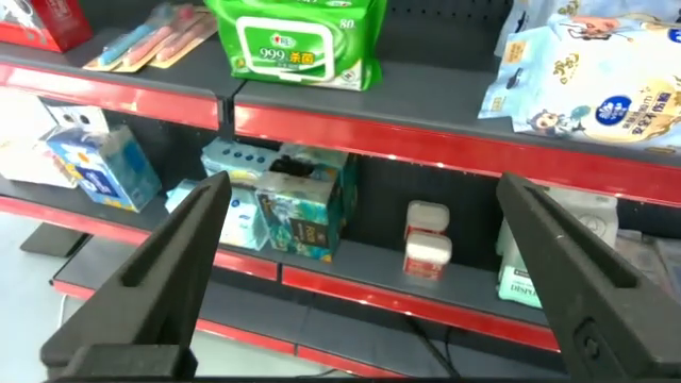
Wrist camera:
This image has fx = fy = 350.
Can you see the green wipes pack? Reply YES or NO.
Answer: YES
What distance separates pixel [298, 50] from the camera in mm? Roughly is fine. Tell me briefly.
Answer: Relative to the camera, pixel [298, 50] sits at a depth of 398 mm.
